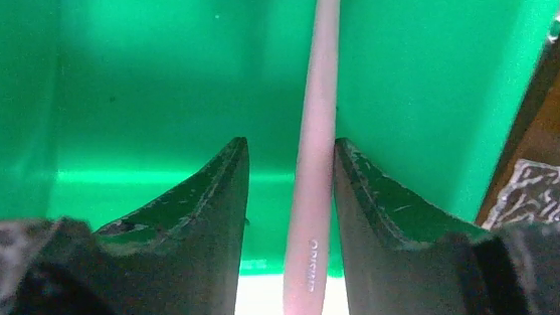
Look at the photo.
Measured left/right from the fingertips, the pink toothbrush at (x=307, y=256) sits 6 mm right.
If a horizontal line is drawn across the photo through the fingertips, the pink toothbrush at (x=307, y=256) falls below it.
